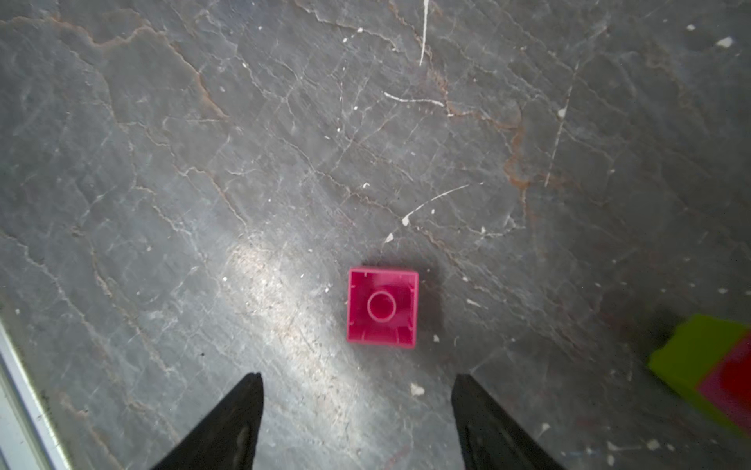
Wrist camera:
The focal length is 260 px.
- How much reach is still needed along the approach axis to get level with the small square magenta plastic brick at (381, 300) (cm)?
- 3.6cm
